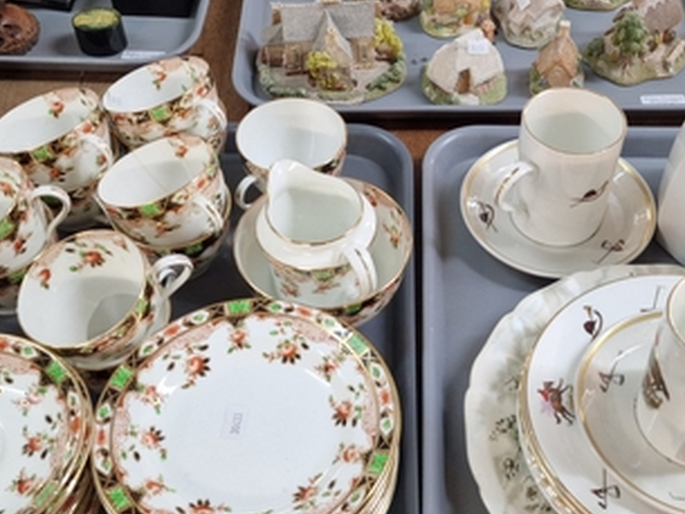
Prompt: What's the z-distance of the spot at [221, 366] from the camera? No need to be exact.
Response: Roughly 84 centimetres

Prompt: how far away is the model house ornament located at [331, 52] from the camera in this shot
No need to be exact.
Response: Roughly 105 centimetres

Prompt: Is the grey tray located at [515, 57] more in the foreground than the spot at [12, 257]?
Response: No

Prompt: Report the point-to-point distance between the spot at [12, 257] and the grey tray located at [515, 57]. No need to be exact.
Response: Roughly 44 centimetres

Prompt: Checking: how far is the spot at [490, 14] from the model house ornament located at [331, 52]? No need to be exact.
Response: Roughly 17 centimetres

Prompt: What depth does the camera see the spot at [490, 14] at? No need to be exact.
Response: Roughly 115 centimetres

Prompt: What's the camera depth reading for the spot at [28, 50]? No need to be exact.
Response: Roughly 111 centimetres

